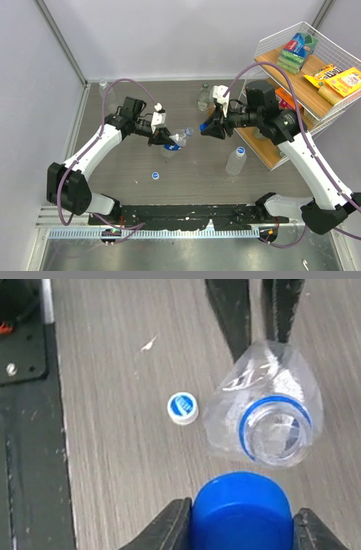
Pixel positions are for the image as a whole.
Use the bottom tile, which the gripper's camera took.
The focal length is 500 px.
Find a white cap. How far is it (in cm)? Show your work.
Location: (181, 406)
Endpoints: (182, 392), (182, 425)
Apparent size = 425 - 392 = 33 px
Physical size ≈ 3.4 cm
Distance from the camera = focal length × physical size / apparent size = 500 × 3.4 / 33 = 51.5 cm
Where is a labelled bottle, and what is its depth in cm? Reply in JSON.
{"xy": [271, 424], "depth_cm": 21.9}
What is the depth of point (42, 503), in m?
0.49
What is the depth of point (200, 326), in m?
0.55
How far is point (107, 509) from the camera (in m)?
0.49
